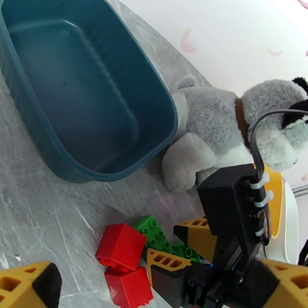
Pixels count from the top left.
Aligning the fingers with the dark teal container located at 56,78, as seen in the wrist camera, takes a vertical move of 7 cm up.
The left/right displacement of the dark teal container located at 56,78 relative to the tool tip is 12 cm to the left.
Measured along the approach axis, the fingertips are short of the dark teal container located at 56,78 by 19 cm.
